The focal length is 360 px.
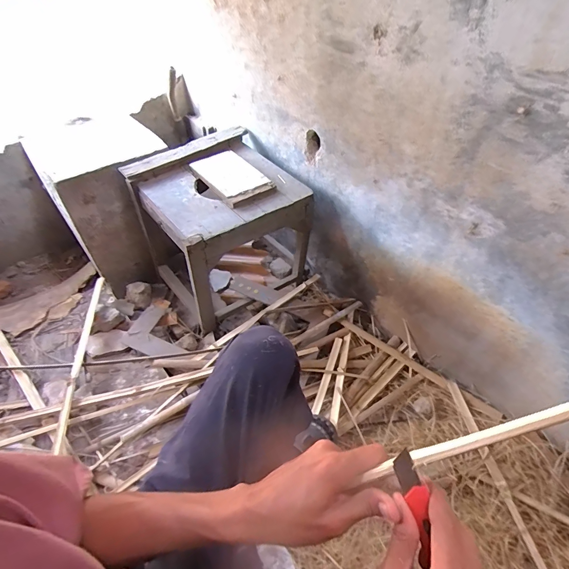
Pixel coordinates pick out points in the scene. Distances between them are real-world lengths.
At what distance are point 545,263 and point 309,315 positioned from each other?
66.6cm

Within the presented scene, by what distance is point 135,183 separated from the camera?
1.057m

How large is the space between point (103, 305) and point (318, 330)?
29.70 inches

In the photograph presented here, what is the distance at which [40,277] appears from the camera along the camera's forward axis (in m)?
1.342

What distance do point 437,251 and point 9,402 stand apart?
4.100ft

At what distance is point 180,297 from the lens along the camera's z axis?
1289 mm

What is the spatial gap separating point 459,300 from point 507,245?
0.693 ft

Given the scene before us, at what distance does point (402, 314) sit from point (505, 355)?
315 millimetres

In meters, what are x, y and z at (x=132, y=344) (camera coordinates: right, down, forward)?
(-0.480, 0.191, 1.126)

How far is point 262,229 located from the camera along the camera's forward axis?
0.995m

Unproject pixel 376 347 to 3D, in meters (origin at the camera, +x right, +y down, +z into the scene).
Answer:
(0.295, 0.204, 1.144)

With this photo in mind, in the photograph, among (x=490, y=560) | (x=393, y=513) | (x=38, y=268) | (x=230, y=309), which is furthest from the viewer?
(x=38, y=268)

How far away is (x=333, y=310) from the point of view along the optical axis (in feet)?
4.011

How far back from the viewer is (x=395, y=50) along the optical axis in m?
0.734

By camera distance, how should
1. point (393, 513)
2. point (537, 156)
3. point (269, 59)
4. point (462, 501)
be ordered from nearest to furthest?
1. point (393, 513)
2. point (537, 156)
3. point (462, 501)
4. point (269, 59)

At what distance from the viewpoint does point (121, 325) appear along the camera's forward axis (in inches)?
46.74

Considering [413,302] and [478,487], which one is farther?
[413,302]

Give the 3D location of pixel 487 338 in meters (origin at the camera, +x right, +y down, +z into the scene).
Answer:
(0.506, 0.135, 0.886)

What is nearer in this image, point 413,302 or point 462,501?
point 462,501

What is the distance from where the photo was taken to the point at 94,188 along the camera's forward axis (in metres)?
1.063

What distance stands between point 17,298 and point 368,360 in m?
1.250

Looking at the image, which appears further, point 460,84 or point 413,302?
point 413,302

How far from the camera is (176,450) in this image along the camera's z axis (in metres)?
0.507
